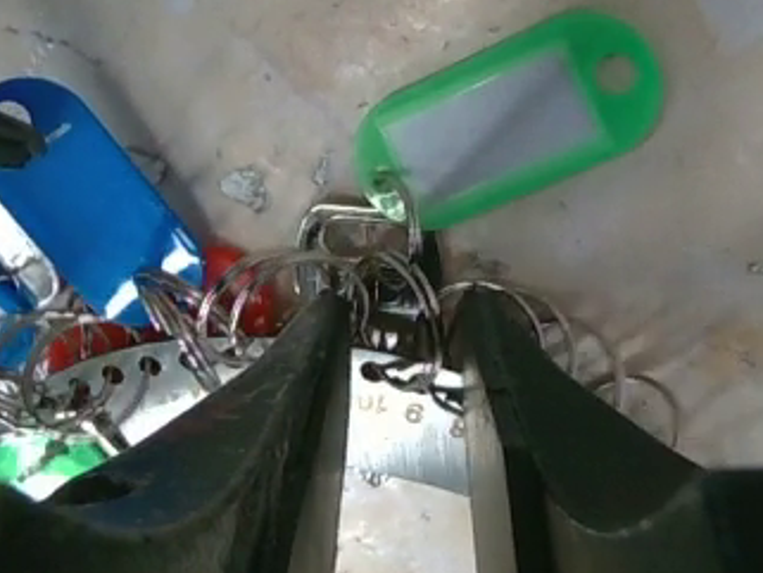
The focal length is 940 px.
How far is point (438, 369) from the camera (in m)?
0.155
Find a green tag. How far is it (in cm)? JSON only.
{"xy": [555, 101], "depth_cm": 13.6}
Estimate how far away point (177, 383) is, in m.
0.161
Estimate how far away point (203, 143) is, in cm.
15.7
